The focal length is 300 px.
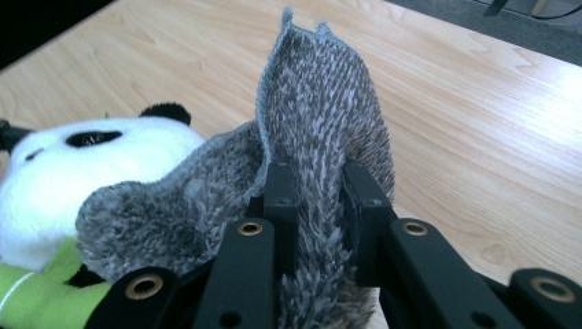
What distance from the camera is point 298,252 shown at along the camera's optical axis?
0.260 ft

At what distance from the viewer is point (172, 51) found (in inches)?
12.99

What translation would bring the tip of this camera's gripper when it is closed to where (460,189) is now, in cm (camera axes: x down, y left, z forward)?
(1.2, -11.1, 9.6)

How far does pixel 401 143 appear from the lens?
23.3 cm

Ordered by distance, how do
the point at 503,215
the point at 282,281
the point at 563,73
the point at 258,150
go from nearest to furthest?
the point at 282,281
the point at 258,150
the point at 503,215
the point at 563,73

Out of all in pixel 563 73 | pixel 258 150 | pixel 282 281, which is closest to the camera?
pixel 282 281

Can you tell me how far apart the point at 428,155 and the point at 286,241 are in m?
0.185

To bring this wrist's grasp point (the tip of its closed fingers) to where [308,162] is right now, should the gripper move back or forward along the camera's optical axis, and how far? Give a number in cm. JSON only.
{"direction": "back", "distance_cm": 2.3}

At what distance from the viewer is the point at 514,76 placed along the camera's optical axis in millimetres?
251

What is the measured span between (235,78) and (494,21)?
1337 mm

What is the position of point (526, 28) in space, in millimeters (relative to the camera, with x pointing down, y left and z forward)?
(-525, -908, 1140)

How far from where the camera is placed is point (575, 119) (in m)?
0.223

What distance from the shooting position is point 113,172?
0.139m

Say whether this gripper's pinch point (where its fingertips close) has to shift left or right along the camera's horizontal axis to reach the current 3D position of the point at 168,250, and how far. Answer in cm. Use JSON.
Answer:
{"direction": "left", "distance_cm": 4.5}

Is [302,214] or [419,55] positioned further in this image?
[419,55]

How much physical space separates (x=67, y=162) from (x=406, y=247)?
149 mm

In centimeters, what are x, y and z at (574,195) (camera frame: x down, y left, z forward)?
(2.1, -18.8, 19.6)

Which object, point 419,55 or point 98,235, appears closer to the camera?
point 98,235

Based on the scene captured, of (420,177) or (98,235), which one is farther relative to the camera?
(420,177)

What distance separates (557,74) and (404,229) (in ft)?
0.908

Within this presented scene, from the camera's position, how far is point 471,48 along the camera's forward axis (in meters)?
0.273

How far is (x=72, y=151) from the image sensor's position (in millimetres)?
144

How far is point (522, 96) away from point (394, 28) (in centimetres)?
13.2

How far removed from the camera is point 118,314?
4.9 cm

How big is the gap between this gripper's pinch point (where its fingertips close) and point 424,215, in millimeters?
125

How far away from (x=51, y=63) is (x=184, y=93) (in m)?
0.193

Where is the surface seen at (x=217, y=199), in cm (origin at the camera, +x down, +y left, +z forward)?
(1.1, 2.3, 9.5)
